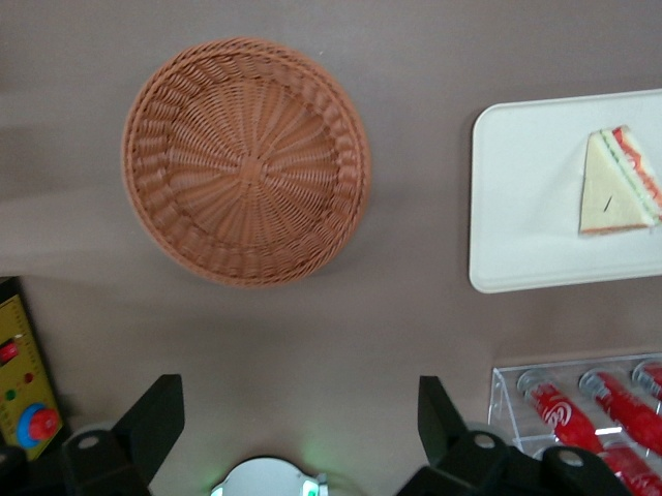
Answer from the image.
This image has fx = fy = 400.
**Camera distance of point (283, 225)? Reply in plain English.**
Looks like 54.1 cm.

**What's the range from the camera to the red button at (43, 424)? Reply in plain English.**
Close to 57.3 cm.

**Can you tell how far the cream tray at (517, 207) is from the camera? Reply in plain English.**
Its depth is about 56.5 cm.

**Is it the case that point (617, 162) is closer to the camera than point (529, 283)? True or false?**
True.

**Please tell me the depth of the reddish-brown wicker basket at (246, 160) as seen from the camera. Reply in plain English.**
The depth is 51.1 cm.

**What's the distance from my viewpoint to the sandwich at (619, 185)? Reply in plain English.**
49.8 cm.

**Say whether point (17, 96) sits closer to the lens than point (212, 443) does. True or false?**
True.

